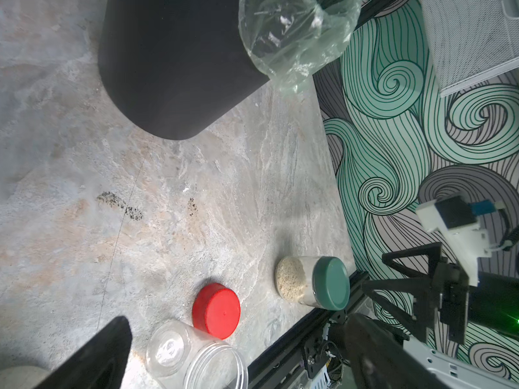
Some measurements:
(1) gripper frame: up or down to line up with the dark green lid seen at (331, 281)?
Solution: down
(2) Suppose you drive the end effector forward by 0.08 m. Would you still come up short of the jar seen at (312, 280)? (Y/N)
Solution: Y
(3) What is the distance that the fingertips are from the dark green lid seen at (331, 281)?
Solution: 0.317 m
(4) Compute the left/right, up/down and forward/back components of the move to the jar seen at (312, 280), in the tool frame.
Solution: 0.126 m right; 0.194 m down; 0.209 m forward
